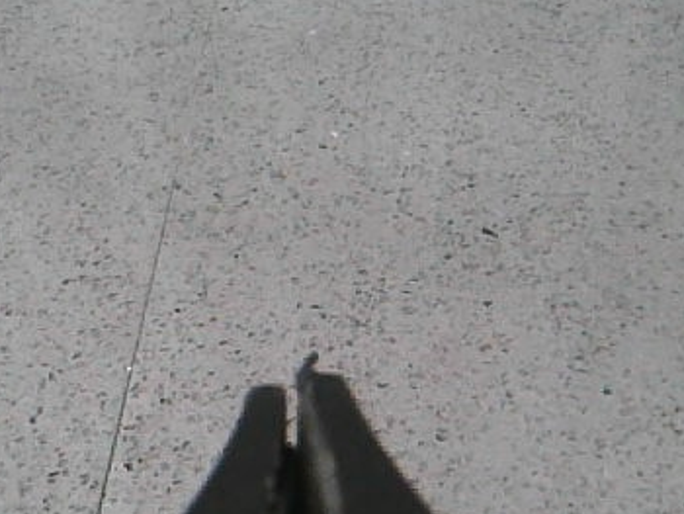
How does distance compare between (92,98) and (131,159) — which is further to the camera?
(92,98)

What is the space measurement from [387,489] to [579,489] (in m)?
0.22

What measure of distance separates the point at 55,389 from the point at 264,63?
185 mm

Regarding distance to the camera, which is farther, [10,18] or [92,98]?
[10,18]

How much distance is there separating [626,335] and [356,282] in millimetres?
91

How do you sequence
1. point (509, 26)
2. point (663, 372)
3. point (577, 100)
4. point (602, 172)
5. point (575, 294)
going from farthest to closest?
1. point (509, 26)
2. point (577, 100)
3. point (602, 172)
4. point (575, 294)
5. point (663, 372)

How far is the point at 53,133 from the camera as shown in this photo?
1.322 feet

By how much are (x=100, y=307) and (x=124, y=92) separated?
0.400ft

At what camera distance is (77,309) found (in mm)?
339

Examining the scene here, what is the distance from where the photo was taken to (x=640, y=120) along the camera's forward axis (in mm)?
398

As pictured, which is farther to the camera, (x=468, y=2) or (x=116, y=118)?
(x=468, y=2)

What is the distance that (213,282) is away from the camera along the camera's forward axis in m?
0.35

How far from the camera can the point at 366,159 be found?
388 millimetres

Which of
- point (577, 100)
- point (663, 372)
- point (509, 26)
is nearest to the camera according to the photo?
point (663, 372)

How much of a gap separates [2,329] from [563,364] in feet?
0.63

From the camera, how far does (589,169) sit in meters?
0.38

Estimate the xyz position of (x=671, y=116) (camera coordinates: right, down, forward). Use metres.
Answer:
(0.134, -0.058, 0.400)

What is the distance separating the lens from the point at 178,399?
0.31 m

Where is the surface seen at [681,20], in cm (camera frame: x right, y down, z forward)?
(15.3, -10.8, 44.3)

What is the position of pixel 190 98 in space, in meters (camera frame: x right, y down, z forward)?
(-0.067, -0.070, 0.416)

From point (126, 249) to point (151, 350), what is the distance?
1.93 inches

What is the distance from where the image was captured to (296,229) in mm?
362

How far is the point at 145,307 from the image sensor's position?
0.34 m
